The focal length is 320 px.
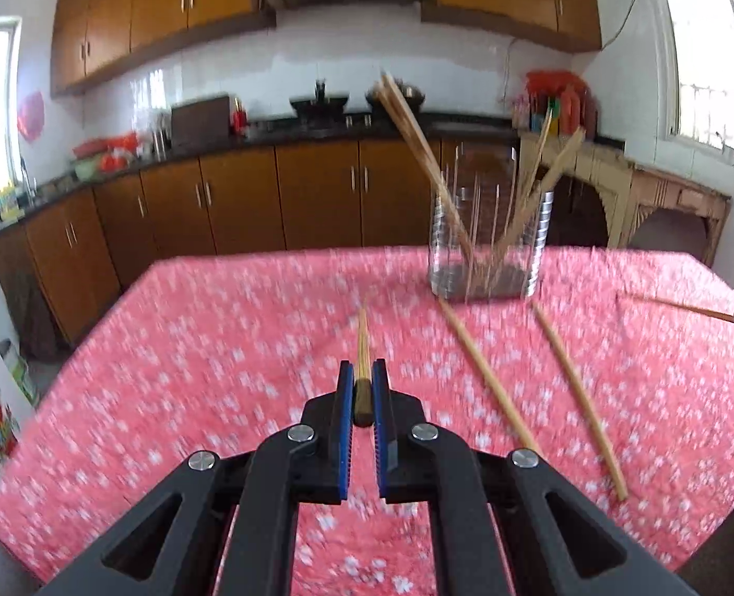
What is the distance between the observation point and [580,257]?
0.476 metres

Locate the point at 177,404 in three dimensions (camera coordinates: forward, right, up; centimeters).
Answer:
(23.4, -16.4, -9.4)

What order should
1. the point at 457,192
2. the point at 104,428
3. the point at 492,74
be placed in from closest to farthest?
the point at 104,428 → the point at 457,192 → the point at 492,74

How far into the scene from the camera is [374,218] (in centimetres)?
149.5

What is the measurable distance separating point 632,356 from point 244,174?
1.505m

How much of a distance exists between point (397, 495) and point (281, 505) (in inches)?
0.98

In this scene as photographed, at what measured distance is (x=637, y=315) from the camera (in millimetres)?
324

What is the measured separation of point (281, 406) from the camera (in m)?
0.243

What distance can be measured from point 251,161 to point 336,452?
58.44 inches

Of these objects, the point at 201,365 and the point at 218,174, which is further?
the point at 218,174

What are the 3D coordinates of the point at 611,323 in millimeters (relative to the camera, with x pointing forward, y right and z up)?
(316, 303, -34)

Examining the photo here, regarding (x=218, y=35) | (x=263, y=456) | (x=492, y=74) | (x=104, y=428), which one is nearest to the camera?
(x=263, y=456)

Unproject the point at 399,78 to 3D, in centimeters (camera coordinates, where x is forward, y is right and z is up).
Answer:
(159.4, 19.8, 130.5)

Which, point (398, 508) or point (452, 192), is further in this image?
point (452, 192)

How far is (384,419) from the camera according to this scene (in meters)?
0.080

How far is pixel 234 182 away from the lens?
1.343 metres

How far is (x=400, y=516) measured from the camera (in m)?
0.165

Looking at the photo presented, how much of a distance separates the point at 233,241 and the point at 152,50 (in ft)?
4.446

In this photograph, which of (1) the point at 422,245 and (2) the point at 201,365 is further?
(1) the point at 422,245

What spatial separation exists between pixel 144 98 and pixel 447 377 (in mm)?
2421

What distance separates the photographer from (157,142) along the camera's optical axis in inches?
61.66

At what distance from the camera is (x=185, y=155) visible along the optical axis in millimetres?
1247

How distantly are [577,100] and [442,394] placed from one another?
6.517ft
